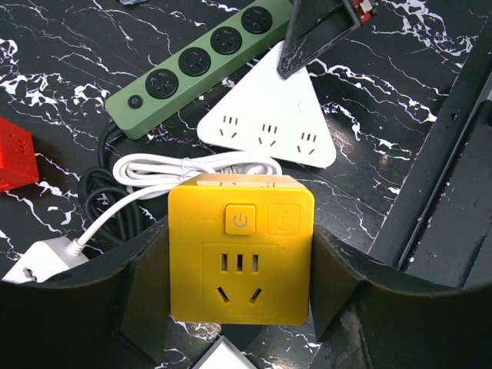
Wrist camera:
Work out the vector from the gripper's fingertips to the yellow cube socket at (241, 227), giving x, y, z in cm along the camera axes x right, y down, z forward.
(0.0, -0.4, -3.1)
What is the position of the white triangle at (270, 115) relative to the gripper's fingertip point, as x, y, z in cm with camera axes x right, y down, z forward?
(2.6, -9.3, 15.8)
